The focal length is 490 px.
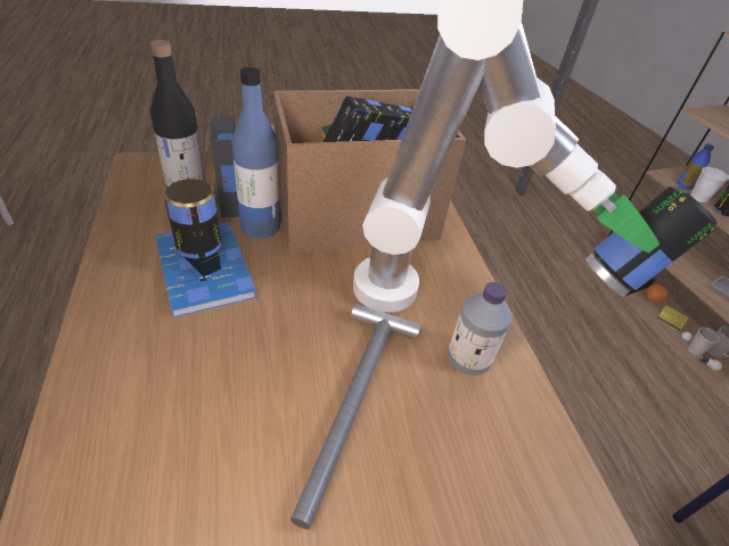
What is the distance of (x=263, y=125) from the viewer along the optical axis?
796 millimetres

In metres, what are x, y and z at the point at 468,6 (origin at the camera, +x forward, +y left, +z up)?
(0.498, -0.106, 0.271)

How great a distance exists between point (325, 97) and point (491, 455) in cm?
67.5

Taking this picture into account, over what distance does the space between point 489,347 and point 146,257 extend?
23.63 inches

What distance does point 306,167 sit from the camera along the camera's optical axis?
2.590ft

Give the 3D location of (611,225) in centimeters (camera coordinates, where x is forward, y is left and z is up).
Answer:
(62.0, -31.2, 6.0)

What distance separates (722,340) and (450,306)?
1697 millimetres

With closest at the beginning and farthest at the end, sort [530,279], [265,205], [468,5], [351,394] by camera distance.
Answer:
[468,5] < [351,394] < [265,205] < [530,279]

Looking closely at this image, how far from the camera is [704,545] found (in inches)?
57.36

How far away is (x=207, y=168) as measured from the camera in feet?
3.548

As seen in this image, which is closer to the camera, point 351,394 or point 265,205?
point 351,394

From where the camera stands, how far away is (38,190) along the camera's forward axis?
7.824 feet

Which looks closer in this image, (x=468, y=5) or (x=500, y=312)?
(x=468, y=5)

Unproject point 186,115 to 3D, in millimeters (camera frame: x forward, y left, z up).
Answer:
(859, 313, 277)

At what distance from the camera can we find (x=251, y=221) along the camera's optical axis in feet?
2.956

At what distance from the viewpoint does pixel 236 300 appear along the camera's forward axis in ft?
2.644

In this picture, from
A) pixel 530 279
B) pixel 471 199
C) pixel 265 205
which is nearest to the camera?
pixel 265 205

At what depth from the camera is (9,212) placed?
225.0 centimetres

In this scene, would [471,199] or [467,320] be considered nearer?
[467,320]

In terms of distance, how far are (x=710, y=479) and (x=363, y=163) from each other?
64.49 inches

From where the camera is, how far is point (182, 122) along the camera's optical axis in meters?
0.859

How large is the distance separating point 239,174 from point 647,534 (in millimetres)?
1555

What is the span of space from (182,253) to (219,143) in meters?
0.208
